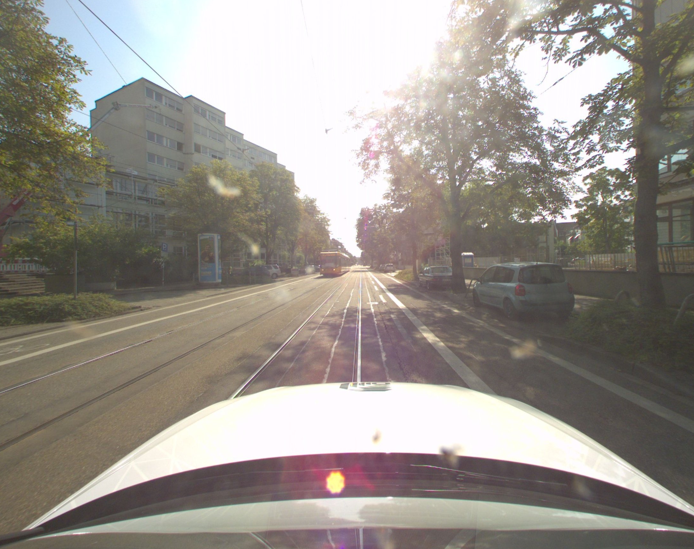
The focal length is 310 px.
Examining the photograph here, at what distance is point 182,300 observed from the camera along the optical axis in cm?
1472

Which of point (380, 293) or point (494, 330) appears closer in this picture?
point (494, 330)

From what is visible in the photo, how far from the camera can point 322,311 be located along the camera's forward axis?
9804 millimetres

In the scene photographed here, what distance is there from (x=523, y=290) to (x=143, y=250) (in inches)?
985

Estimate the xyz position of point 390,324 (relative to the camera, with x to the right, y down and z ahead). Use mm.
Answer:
(1102, 1216, 7651)

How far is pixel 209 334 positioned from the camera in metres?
7.06

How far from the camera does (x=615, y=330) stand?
4946 millimetres

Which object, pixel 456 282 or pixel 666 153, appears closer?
pixel 666 153

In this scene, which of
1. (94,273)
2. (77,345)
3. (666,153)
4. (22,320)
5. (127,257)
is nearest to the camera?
(666,153)

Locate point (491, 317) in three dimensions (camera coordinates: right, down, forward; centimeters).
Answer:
(424, 123, 892)

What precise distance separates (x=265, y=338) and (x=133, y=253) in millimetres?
17347

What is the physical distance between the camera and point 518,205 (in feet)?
50.0

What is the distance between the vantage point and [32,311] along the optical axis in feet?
31.0

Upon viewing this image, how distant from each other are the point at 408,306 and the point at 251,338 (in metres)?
5.87

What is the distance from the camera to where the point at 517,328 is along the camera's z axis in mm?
7385

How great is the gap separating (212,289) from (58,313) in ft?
36.3

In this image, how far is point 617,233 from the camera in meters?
44.7

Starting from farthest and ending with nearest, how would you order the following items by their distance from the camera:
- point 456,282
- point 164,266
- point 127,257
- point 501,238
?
point 501,238
point 164,266
point 127,257
point 456,282

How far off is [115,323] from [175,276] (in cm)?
1967

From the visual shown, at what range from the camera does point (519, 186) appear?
12.0 m

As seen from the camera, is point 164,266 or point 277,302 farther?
point 164,266

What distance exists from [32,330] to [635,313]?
13.3 meters

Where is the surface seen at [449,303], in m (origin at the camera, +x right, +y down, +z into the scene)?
(3.99, 1.11, 11.82)
